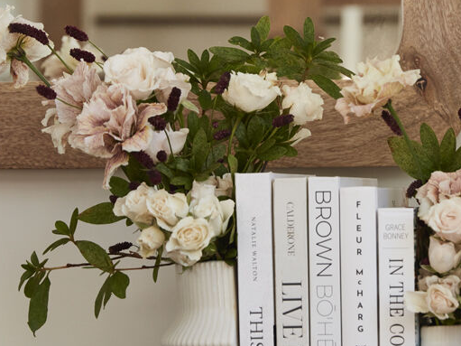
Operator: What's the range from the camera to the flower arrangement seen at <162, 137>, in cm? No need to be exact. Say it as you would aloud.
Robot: one hundred seven centimetres
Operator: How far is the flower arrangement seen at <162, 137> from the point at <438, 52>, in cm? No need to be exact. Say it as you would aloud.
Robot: twenty-nine centimetres
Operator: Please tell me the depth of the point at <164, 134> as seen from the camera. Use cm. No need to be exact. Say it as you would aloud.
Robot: one hundred seven centimetres
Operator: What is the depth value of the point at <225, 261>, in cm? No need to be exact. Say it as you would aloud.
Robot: one hundred eleven centimetres
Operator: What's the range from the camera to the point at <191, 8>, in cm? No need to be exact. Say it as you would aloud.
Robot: one hundred twenty-eight centimetres
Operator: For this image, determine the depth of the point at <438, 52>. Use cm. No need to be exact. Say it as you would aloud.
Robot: one hundred twenty-seven centimetres
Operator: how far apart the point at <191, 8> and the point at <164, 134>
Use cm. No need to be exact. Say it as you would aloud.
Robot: twenty-three centimetres
